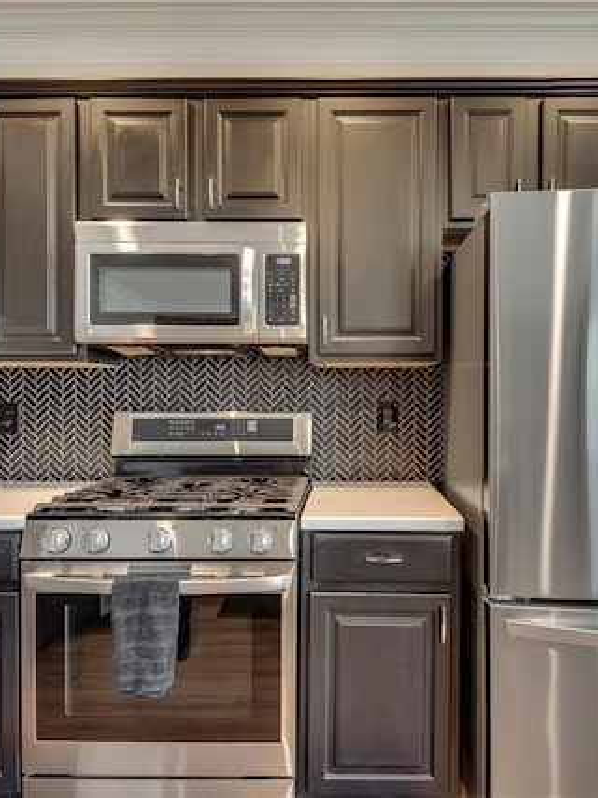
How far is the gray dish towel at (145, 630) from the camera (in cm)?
165.8
